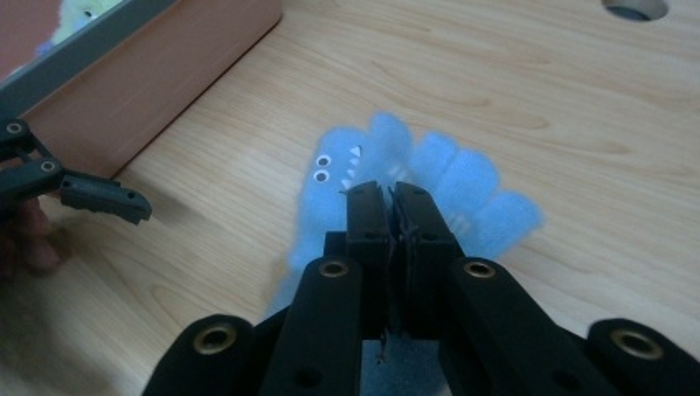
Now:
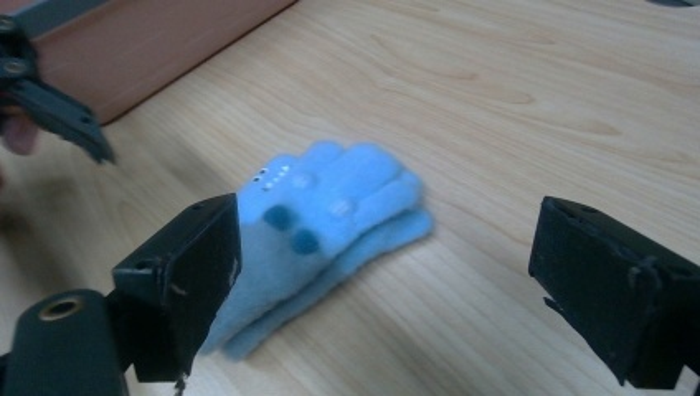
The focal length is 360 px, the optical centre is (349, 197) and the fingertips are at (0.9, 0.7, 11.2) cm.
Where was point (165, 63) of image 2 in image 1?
[155, 113]
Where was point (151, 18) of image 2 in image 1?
[140, 69]
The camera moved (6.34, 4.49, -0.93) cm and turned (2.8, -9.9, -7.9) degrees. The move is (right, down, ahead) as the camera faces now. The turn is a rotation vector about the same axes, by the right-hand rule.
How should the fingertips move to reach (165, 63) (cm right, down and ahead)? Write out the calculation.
Same point in image 1: (155, 113)
Lens distortion: small
Corrected for the turn = (155, 113) rotated by (-2.8, 9.9, 7.9) degrees = (241, 117)
Parallax in x = 241 - 165 = 76 px
Pixels from centre = 241 - 349 = -108 px
Depth = (focal length * move right - pixels from centre * move ahead) / parallax = (360 * 6.34 - (-108) * (-0.93)) / 76 = (2282.4 - 100.44) / 76 = 2181.96 / 76 = 28.7 cm
Right of the camera: about -14.8 cm
Down from the camera: about -10.8 cm
Offset = (right, down, depth) - fingertips = (-14.8, -10.8, 28.7) - (0.9, 0.7, 11.2) = (-15.7, -11.5, 17.5) cm
If I closed now, would that point be between the fingertips? no
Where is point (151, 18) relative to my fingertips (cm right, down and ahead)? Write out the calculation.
Same point in image 1: (140, 69)
Lens distortion: small
Corrected for the turn = (140, 69) rotated by (-2.8, 9.9, 7.9) degrees = (235, 76)
Parallax in x = 235 - 151 = 84 px
Pixels from centre = 235 - 349 = -114 px
Depth = (focal length * move right - pixels from centre * move ahead) / parallax = (360 * 6.34 - (-114) * (-0.93)) / 84 = (2282.4 - 106.02) / 84 = 2176.38 / 84 = 25.9 cm
Right of the camera: about -14.5 cm
Down from the camera: about -13.1 cm
Offset = (right, down, depth) - fingertips = (-14.5, -13.1, 25.9) - (0.9, 0.7, 11.2) = (-15.4, -13.8, 14.7) cm
If I closed now, would that point be between the fingertips? no
